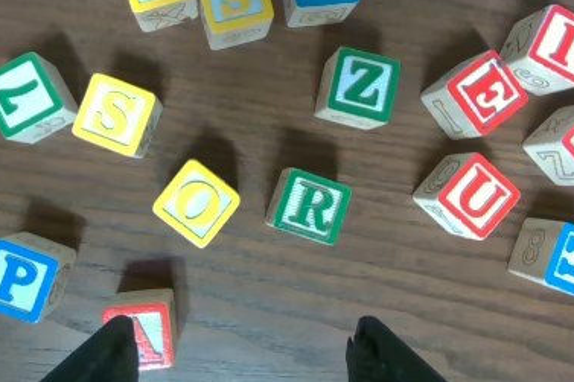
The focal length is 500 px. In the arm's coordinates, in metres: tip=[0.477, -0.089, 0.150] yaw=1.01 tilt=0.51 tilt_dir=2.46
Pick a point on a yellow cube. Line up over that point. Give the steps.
Yellow cube: pixel (197, 203)
Spot straight below the gripper: (215, 252)
Offset right in the picture ~ -0.009 m
Offset up in the picture ~ 0.026 m
Picture right, in the arm's axes = (cos(yaw), sin(yaw)) = (cos(1.01), sin(1.01)) = (0.532, 0.847)
Picture up, in the arm's axes = (-sin(yaw), cos(yaw)) = (-0.847, 0.532)
Move = offset right * picture right + offset up * picture up = -0.009 * (0.532, 0.847) + 0.026 * (-0.847, 0.532) = (-0.027, 0.006) m
Goal = tip + move = (0.477, -0.089) + (-0.027, 0.006) = (0.450, -0.083) m
Distance to move = sqrt((-0.027)**2 + 0.006**2) = 0.028 m
Lined up before the move (within 0.02 m)? 0.028 >= 0.02, so no
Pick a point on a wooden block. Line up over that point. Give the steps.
Wooden block: pixel (25, 92)
Spot straight below the gripper: (215, 252)
Offset right in the picture ~ -0.085 m
Offset up in the picture ~ 0.074 m
Picture right, in the arm's axes = (cos(yaw), sin(yaw)) = (cos(1.01), sin(1.01)) = (0.532, 0.847)
Picture up, in the arm's axes = (-sin(yaw), cos(yaw)) = (-0.847, 0.532)
Move = offset right * picture right + offset up * picture up = -0.085 * (0.532, 0.847) + 0.074 * (-0.847, 0.532) = (-0.108, -0.033) m
Goal = tip + move = (0.477, -0.089) + (-0.108, -0.033) = (0.369, -0.122) m
Distance to move = sqrt((-0.108)**2 + (-0.033)**2) = 0.113 m
Lined up before the move (within 0.02 m)? 0.113 >= 0.02, so no
